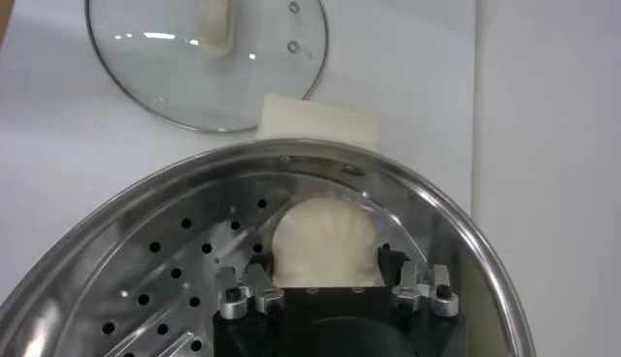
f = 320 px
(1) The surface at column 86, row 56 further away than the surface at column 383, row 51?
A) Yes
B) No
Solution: B
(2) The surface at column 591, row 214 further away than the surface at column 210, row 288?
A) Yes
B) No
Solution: A
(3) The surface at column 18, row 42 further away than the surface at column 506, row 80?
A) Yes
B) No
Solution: B
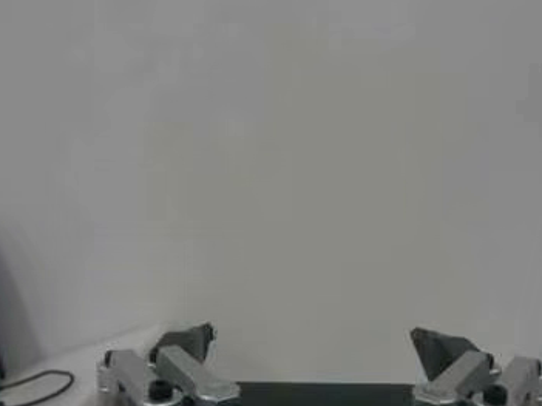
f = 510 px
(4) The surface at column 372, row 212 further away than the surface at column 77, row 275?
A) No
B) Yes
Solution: A
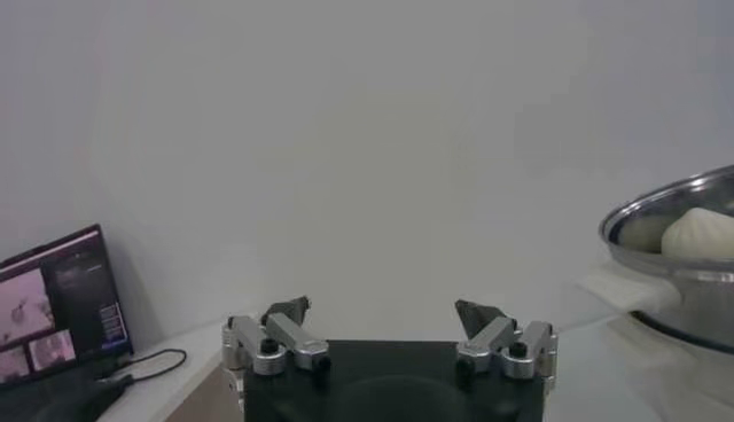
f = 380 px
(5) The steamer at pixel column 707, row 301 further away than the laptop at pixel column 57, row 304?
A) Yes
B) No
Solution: B
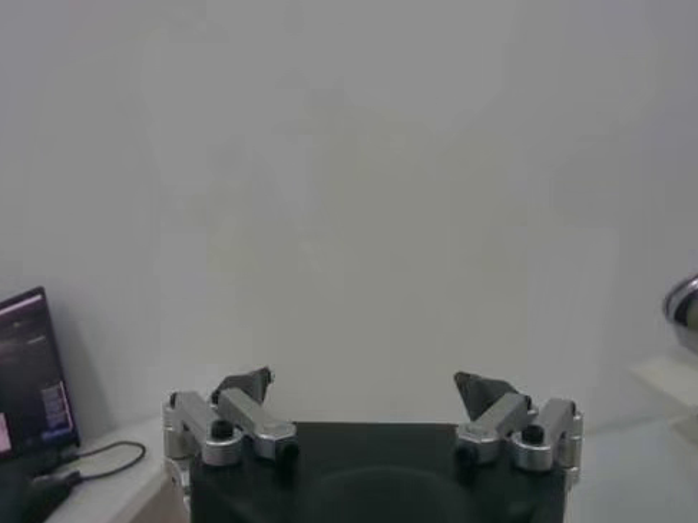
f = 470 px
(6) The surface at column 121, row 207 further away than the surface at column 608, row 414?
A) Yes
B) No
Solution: A
